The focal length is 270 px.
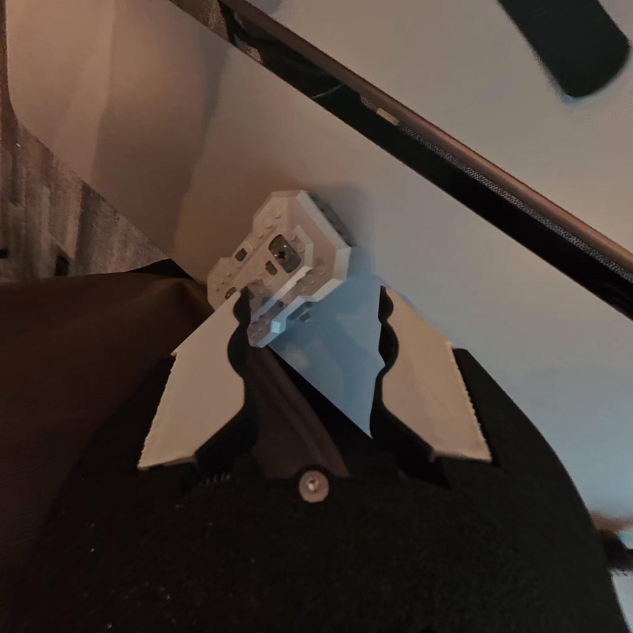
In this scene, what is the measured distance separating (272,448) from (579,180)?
0.213m

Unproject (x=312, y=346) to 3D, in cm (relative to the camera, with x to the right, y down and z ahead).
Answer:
(-0.3, 2.3, 20.2)

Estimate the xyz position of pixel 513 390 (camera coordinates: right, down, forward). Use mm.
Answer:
(115, 43, 154)

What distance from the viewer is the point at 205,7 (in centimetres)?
16.5

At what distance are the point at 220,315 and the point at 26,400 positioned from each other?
93mm

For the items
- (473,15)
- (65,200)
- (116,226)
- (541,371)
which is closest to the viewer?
(473,15)

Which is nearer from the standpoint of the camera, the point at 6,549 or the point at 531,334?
the point at 6,549

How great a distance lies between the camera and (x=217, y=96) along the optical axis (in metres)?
0.177

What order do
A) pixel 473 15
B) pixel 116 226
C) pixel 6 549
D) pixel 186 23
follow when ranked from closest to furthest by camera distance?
pixel 6 549
pixel 473 15
pixel 186 23
pixel 116 226

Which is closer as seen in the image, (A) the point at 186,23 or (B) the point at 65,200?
(A) the point at 186,23

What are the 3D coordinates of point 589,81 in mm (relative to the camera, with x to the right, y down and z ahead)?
(113, -97, 110)

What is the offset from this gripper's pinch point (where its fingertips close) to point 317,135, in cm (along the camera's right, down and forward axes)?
(0.1, -9.4, 0.6)

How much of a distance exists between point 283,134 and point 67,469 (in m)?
0.202

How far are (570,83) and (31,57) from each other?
401 mm

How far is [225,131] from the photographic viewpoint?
0.182m

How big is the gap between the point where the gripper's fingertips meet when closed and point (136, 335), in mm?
112

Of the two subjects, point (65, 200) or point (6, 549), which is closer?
point (6, 549)

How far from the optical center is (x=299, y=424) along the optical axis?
0.632 feet

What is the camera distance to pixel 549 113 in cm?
11.7

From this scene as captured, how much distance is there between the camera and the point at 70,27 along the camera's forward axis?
0.686ft

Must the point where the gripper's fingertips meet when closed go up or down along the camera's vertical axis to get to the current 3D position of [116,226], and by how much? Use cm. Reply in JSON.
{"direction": "up", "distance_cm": 45.0}

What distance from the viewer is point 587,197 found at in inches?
4.72

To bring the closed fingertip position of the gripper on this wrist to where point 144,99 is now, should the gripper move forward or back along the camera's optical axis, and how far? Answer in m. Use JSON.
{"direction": "forward", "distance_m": 0.048}

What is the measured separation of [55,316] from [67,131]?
0.207 metres

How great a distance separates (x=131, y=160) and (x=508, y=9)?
26.1 centimetres

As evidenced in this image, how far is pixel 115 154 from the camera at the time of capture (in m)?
0.228

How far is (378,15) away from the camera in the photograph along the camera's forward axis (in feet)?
0.431
